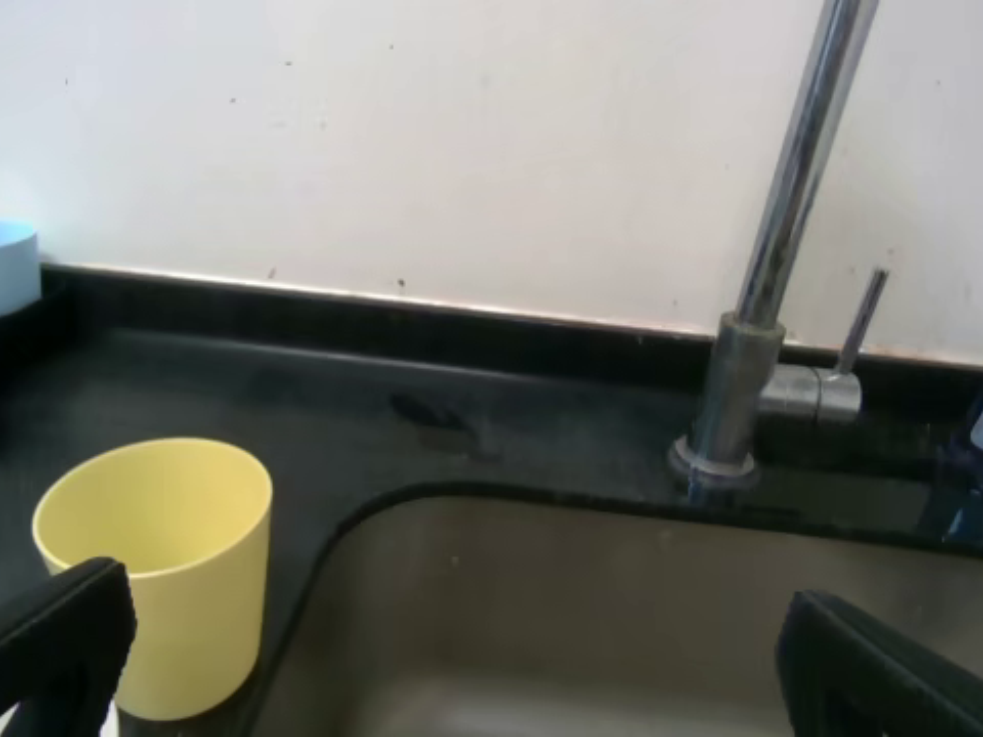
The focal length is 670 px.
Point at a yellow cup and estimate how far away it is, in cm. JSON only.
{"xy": [160, 504], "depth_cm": 26.3}
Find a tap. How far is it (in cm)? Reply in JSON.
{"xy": [752, 387], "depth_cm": 39.8}
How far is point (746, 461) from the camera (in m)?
0.432
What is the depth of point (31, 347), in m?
0.464
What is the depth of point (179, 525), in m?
0.269
